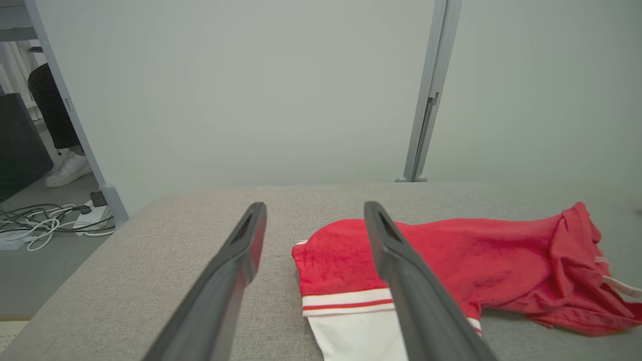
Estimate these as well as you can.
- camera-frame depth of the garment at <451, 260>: 22.8 cm.
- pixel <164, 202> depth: 47.0 cm.
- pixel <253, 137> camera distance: 73.4 cm.
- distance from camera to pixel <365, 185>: 49.2 cm.
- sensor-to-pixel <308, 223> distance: 37.2 cm.
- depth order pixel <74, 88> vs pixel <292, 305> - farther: Pixel <74, 88>.
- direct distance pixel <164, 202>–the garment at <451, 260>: 49.0 cm.
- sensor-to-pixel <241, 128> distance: 72.0 cm.
